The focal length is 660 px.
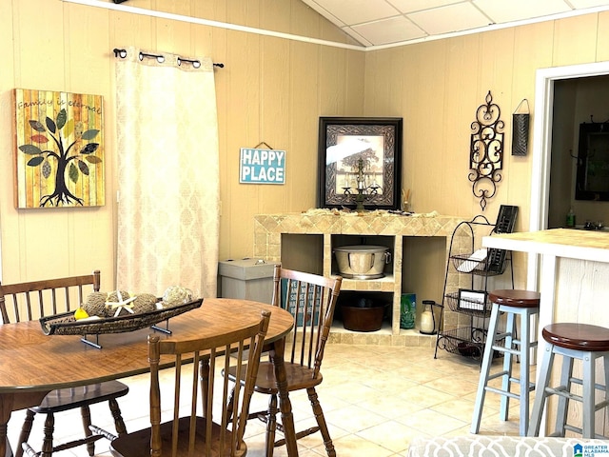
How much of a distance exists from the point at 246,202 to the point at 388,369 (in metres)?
1.68

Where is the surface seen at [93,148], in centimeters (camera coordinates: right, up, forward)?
(-137, 52, 433)

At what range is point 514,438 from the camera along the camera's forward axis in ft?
5.09

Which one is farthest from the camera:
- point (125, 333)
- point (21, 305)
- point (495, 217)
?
point (495, 217)

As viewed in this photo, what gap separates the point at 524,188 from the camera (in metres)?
4.73

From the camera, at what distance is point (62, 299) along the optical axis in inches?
170

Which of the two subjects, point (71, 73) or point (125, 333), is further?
point (71, 73)

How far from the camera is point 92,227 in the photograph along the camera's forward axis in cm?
440

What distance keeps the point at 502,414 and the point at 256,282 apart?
6.39 feet

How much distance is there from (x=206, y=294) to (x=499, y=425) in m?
2.28

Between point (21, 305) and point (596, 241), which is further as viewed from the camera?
point (21, 305)

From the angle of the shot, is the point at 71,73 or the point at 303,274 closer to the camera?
the point at 303,274

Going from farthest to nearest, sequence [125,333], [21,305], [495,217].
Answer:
1. [495,217]
2. [21,305]
3. [125,333]

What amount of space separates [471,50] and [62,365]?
395 cm

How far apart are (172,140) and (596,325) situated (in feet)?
9.82

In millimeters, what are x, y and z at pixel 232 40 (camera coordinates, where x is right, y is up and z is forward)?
(-541, 1415, 5004)

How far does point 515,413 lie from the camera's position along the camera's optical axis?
3799 millimetres

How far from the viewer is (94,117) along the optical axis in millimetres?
4316

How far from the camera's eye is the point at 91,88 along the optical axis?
14.2ft

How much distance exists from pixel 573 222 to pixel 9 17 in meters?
4.78

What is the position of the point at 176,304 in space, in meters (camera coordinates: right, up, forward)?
(-0.51, -0.30, 2.67)

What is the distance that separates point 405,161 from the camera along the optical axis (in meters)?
5.58

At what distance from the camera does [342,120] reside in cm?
552
